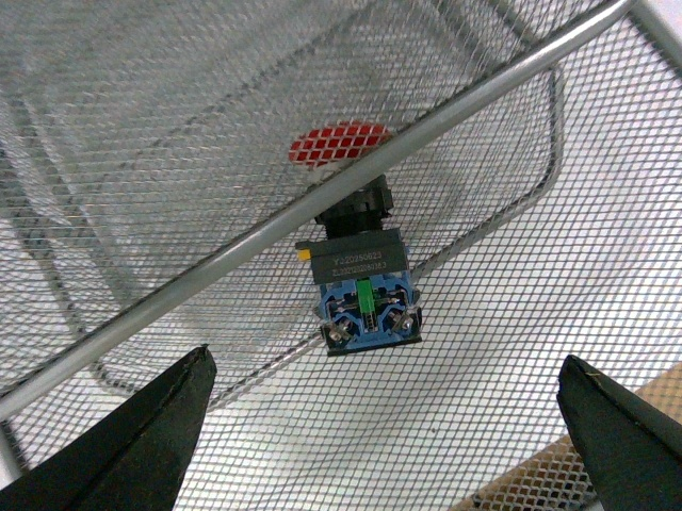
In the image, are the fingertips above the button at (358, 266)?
No
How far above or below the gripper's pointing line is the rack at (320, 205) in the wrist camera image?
Up: 2.6 centimetres
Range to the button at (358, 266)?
Approx. 14.5 centimetres
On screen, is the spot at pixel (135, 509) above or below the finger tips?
Below
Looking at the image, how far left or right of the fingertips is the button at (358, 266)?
Left: 0.3 centimetres
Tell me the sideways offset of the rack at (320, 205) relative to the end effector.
Left: 1.4 centimetres
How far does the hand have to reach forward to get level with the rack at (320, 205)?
Approx. 2.7 centimetres
